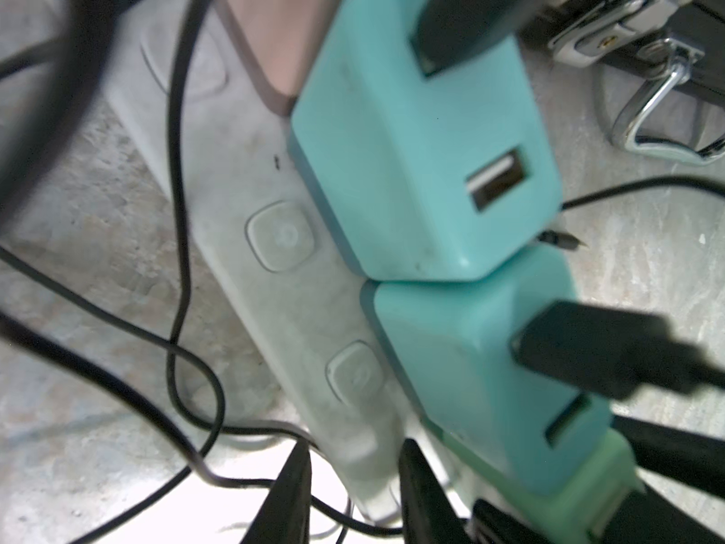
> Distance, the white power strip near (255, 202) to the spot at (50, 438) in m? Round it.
0.09
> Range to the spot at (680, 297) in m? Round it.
0.21
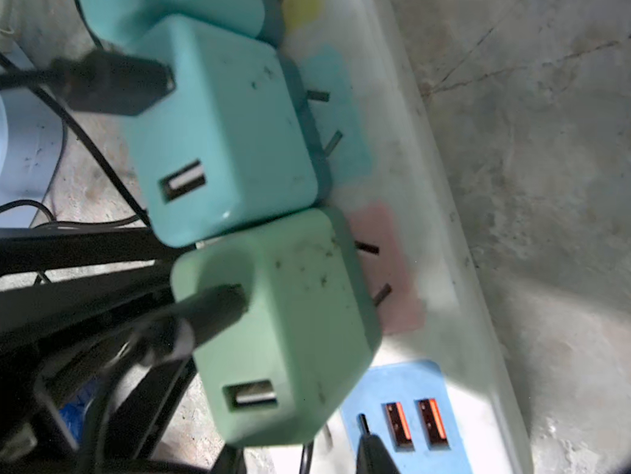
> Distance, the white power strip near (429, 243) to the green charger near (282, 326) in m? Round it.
0.05
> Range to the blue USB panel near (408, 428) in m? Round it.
0.12
